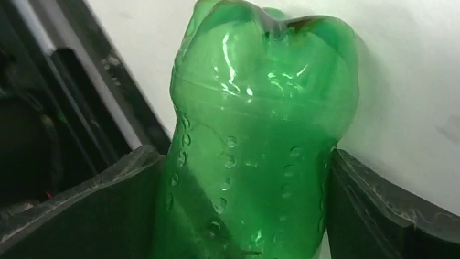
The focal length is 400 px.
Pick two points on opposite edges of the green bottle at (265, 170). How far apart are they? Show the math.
Real size ~ 4.9 cm
Opposite edges: (167, 159), (326, 178)
Size in pixels = sqrt((326 - 167)**2 + (178 - 159)**2) = 160 px
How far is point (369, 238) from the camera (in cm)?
9.2
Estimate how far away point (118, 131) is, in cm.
21.0
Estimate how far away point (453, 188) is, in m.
0.133
